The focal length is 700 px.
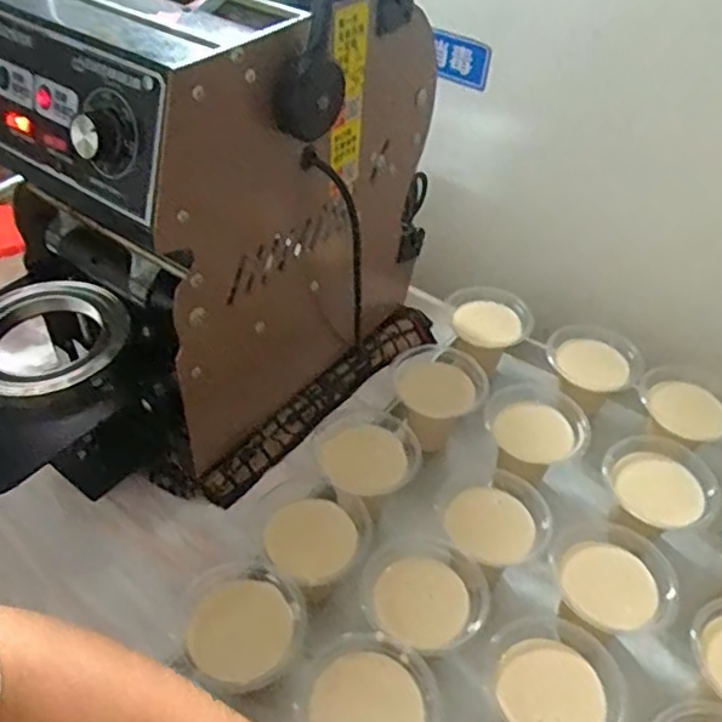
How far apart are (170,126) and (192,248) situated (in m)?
0.094

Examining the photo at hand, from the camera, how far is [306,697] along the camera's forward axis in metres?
0.472

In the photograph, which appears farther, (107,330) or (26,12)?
(107,330)

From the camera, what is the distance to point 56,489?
2.146ft

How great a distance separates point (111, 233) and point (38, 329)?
0.325m

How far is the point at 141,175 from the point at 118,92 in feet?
0.172

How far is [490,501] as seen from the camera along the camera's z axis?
59.4cm

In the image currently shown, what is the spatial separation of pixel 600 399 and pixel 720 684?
30.1 centimetres

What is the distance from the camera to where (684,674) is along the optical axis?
1.876 ft

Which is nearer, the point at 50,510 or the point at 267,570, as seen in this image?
the point at 267,570

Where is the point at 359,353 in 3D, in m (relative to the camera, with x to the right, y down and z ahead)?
(-0.002, -0.009, 0.775)

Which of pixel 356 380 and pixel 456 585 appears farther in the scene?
pixel 356 380

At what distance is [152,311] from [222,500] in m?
0.207

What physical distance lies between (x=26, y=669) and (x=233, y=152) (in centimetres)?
34.9

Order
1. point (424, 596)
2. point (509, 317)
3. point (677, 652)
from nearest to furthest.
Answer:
point (424, 596) → point (677, 652) → point (509, 317)

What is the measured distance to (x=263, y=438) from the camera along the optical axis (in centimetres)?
67.5

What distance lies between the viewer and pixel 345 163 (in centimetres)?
61.0

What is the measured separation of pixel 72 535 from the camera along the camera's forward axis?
626mm

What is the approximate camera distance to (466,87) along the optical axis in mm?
828

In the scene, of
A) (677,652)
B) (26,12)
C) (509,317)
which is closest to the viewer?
(26,12)

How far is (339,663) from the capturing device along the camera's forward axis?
1.588ft

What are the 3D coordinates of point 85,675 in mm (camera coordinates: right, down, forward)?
(-116, 132, 291)

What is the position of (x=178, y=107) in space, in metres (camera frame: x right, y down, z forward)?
(-0.114, -0.159, 0.429)
